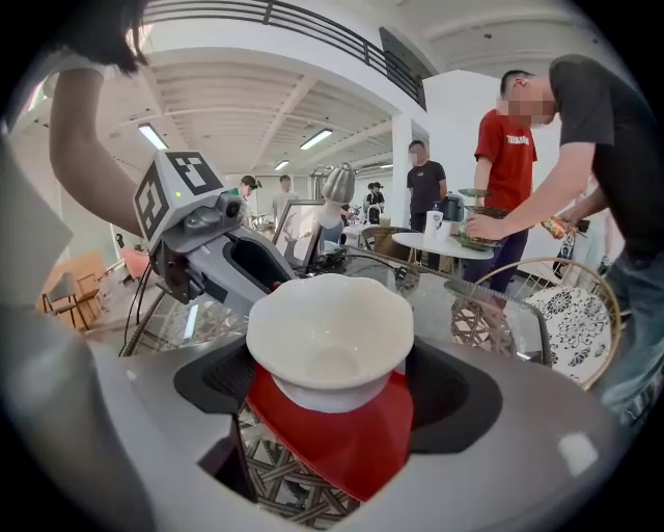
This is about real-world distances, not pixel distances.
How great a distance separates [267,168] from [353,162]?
10.063ft

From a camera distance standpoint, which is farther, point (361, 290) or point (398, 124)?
point (398, 124)

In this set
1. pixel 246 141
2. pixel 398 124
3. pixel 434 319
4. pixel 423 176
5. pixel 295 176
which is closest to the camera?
pixel 434 319

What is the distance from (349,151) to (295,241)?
483.5cm

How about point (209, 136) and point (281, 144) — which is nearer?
point (209, 136)

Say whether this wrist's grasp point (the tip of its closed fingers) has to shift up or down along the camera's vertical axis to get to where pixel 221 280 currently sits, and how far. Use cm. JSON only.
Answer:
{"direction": "up", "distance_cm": 3.9}

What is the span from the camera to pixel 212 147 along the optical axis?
106.93 inches

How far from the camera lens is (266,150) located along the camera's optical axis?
143.45 inches

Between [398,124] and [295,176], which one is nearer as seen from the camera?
[398,124]

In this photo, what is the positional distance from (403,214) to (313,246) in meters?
2.31

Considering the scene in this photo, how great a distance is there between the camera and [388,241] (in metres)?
1.07

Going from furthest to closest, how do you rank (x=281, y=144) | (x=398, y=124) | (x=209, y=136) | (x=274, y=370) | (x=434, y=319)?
(x=281, y=144)
(x=209, y=136)
(x=398, y=124)
(x=434, y=319)
(x=274, y=370)

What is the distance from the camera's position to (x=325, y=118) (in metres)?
2.40

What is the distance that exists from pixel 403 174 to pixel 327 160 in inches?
136.07

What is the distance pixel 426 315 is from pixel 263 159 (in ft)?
19.20

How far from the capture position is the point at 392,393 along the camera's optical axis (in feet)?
0.36

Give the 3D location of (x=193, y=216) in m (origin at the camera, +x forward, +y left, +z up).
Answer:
(0.109, 0.120, 0.040)

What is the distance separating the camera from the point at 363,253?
1.690 feet

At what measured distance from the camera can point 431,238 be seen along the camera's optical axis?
71.3cm

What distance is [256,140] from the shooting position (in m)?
3.03

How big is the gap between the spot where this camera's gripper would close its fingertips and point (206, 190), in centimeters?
16.3

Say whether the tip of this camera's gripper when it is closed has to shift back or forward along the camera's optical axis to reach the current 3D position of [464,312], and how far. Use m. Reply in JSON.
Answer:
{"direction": "forward", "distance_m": 0.113}

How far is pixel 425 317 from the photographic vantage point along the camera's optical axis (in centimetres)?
22.5

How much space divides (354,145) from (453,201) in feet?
10.19

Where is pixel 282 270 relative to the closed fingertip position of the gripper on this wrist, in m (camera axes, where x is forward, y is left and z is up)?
(0.069, 0.048, 0.044)

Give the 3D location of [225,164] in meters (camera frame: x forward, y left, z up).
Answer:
(4.042, 3.414, 3.177)

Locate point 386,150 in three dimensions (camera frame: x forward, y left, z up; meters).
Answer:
(3.754, -1.576, 3.184)
